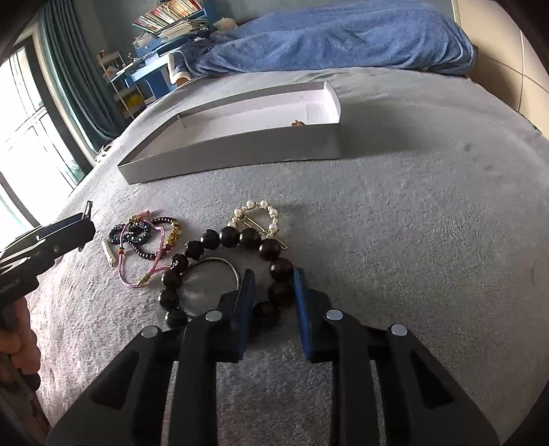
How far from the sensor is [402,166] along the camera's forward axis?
16.1cm

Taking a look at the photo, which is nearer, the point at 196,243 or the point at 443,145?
the point at 196,243

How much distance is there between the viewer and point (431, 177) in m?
0.145

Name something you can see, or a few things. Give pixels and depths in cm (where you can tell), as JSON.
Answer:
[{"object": "dark wooden bead bracelet", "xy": [220, 238]}, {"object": "pearl hair clip", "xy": [257, 214], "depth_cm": 16.1}, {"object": "thin silver ring", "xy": [213, 264]}]

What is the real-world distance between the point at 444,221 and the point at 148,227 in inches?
9.96

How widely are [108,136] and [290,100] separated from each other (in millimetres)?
1903

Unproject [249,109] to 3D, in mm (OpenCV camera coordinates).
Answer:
(-40, -201, 328)

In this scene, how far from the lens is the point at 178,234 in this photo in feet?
0.548

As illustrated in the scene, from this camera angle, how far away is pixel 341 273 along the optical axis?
11.6cm

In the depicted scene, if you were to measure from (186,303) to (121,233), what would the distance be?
143mm

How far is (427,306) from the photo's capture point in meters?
0.087

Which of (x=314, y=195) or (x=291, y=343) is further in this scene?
(x=314, y=195)

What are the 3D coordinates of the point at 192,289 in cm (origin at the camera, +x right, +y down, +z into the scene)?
(-5.4, 4.4, 13.0)

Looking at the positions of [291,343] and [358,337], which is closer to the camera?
[358,337]

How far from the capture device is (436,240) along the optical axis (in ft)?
0.359

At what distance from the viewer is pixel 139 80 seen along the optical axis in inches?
44.57

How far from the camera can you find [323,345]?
65 mm

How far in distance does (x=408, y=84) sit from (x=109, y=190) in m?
0.669
